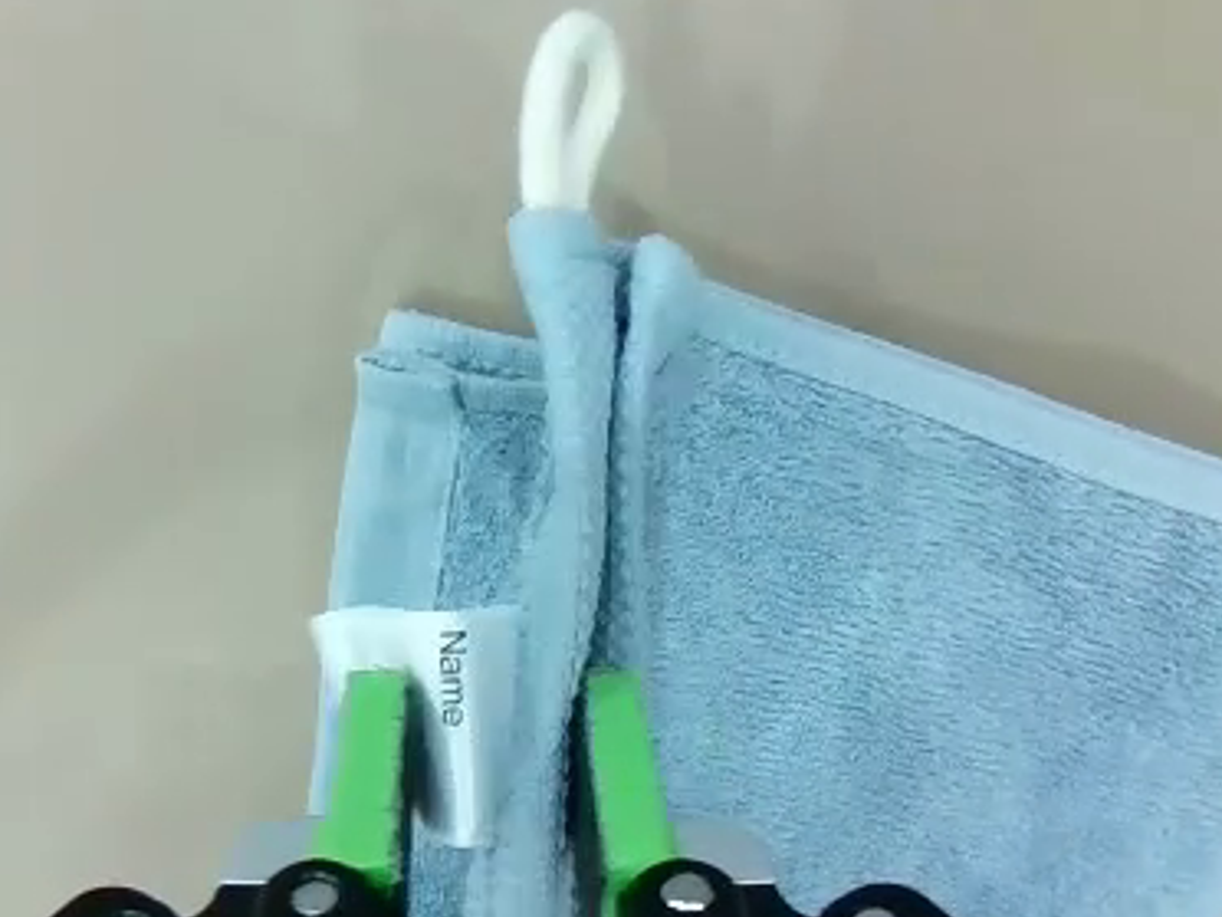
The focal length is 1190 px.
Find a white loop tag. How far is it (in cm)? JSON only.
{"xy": [576, 54], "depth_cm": 18.9}
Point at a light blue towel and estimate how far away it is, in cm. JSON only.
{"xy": [970, 639], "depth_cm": 18.4}
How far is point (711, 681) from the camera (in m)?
0.19
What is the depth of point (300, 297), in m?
0.22
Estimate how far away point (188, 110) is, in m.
0.22
